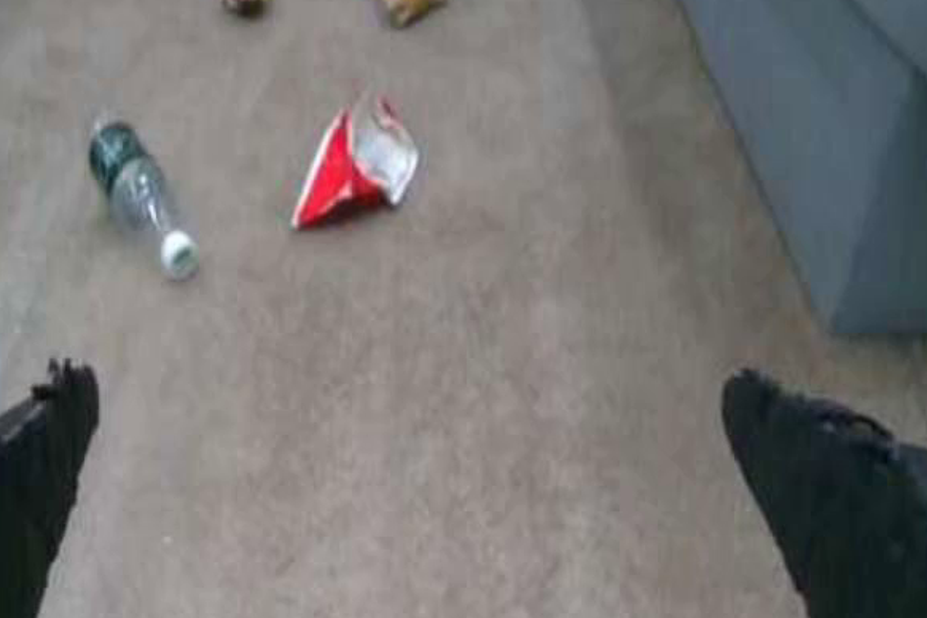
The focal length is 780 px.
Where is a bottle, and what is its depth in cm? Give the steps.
Position in the image: (137, 188)
Opposite edges: (112, 214), (168, 187)
Size in pixels = √((168 - 112)² + (214 - 187)²) = 62 px
Actual size ≈ 5.9 cm
Distance = focal length × actual size / size in pixels = 780 × 5.9 / 62 = 74.2 cm
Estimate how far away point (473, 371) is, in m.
0.633
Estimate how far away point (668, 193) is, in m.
0.736
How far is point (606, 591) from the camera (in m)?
0.509
